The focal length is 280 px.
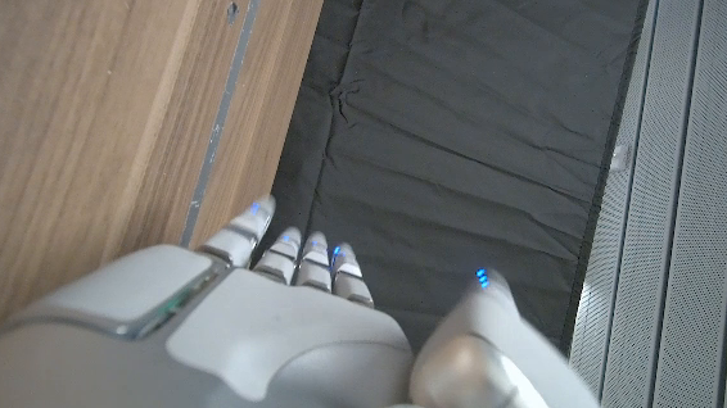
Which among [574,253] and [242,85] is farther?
[574,253]

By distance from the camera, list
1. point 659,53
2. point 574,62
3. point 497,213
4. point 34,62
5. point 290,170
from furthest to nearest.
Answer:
point 659,53 → point 574,62 → point 497,213 → point 290,170 → point 34,62

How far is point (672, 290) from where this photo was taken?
1.146 m

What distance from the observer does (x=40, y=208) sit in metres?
0.117

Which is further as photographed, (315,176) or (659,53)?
(659,53)

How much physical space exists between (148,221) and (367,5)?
67.8cm

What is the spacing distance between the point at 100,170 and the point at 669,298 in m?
1.769

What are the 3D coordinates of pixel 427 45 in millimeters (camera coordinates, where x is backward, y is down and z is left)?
(-715, -360, -157)

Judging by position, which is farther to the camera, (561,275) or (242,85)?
(561,275)

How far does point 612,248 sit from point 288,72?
68.94 inches

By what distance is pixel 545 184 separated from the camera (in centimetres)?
75.6

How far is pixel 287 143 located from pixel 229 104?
13.19 inches

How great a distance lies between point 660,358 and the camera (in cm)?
110.5

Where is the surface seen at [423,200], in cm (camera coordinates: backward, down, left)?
(-67.7, -0.6, -14.3)

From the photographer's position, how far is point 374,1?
69.0 cm

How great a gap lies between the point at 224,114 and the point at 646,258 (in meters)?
1.779

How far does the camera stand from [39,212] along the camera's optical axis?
117mm

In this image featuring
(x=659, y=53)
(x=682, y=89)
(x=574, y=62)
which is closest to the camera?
(x=574, y=62)

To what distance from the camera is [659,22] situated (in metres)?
1.527

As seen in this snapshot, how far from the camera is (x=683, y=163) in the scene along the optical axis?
1261 millimetres

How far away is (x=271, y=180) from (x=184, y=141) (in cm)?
28.2

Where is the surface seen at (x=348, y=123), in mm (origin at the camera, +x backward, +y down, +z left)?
(-638, -163, 32)

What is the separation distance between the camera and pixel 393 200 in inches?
25.89
